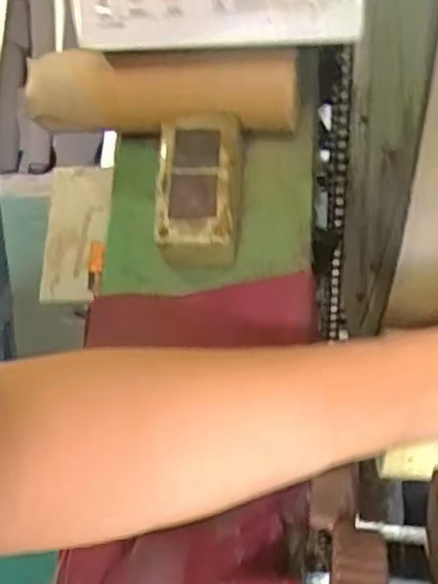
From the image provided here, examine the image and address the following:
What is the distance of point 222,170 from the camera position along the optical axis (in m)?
0.374

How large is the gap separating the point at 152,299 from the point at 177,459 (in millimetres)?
122

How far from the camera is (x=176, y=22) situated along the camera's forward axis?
371 mm

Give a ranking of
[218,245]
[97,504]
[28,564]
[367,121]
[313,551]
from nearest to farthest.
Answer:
[97,504], [313,551], [218,245], [367,121], [28,564]

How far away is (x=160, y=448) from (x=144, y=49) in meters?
0.209

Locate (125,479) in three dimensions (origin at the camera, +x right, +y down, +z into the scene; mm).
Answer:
(-39, 77, 289)

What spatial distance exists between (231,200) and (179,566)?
187 mm

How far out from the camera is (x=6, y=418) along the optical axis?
0.263 m

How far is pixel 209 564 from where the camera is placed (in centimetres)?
28.9

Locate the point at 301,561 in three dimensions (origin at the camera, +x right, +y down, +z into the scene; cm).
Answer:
(4.0, 12.9, 33.8)

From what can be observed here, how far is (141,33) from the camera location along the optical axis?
0.373 metres

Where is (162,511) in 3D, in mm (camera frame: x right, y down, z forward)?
(-24, 93, 297)

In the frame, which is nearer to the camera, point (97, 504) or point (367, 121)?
point (97, 504)

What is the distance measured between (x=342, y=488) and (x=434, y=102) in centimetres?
27.2

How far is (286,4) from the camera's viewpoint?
1.179 ft

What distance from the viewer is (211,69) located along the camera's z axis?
0.392m

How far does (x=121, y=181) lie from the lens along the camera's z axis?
1.447ft

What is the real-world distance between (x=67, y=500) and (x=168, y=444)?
47 millimetres

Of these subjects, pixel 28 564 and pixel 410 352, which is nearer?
pixel 410 352

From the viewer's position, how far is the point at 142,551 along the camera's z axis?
0.299 metres

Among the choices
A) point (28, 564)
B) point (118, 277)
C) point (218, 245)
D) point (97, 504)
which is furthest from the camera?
point (28, 564)

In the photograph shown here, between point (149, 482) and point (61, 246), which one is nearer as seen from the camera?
point (149, 482)

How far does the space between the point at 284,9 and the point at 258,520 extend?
0.804 feet
